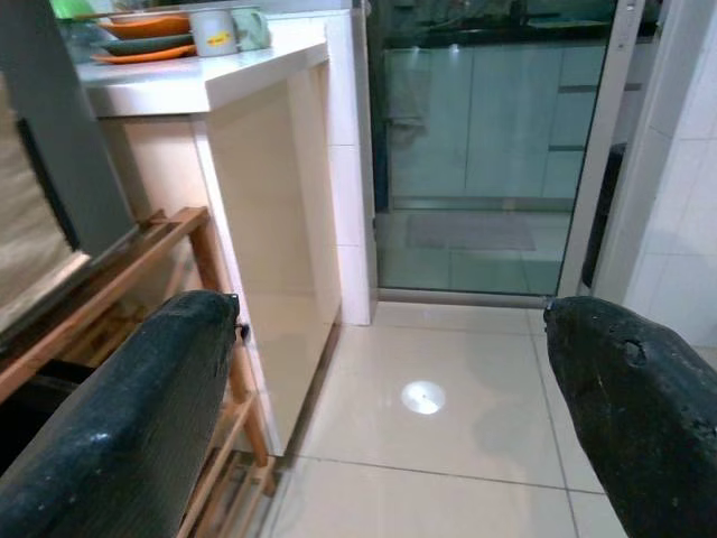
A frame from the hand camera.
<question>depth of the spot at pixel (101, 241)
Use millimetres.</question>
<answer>approx. 454 mm</answer>
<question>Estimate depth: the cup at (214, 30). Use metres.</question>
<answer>approx. 0.824 m</answer>
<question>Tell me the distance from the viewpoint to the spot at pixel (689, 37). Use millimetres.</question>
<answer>approx. 839 mm</answer>
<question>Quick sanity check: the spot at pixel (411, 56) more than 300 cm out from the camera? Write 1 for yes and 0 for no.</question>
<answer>0</answer>
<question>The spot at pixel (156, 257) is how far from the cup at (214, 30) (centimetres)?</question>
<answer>approx. 52.0 cm</answer>
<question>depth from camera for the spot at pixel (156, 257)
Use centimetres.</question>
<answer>approx. 51.8 cm</answer>
